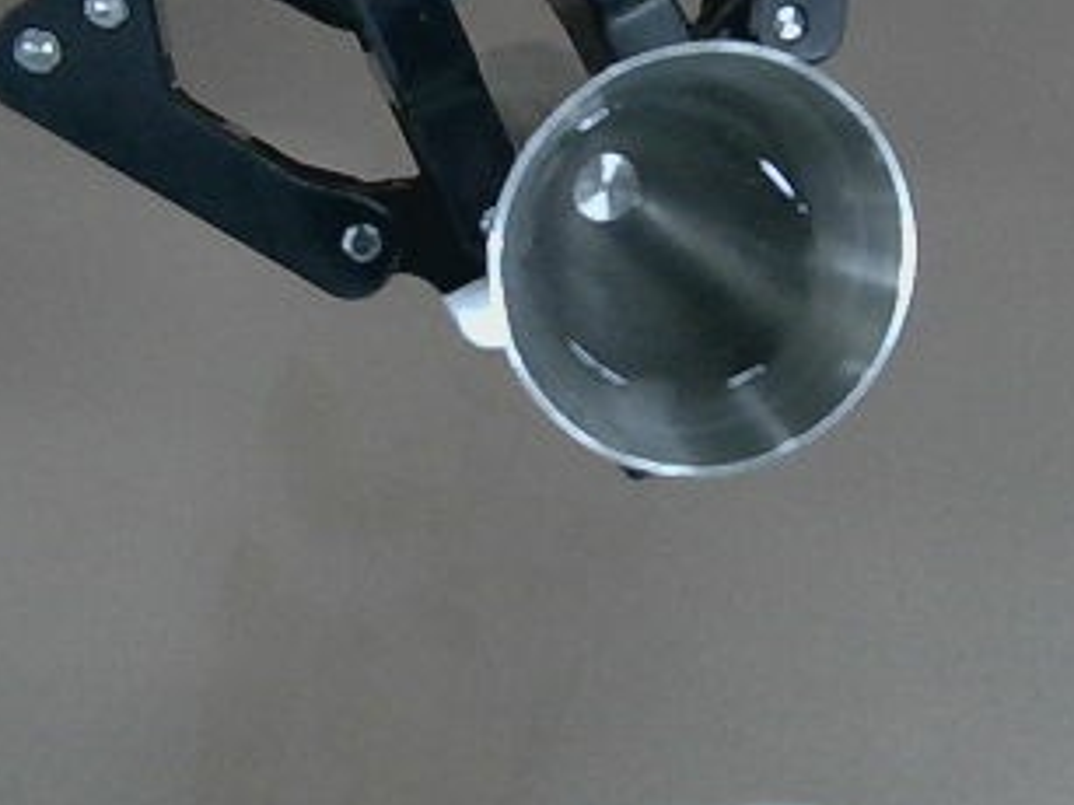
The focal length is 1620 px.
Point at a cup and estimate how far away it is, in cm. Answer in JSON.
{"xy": [694, 271], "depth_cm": 20.1}
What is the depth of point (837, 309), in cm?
18.9
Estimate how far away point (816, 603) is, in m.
0.40
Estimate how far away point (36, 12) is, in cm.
20.2
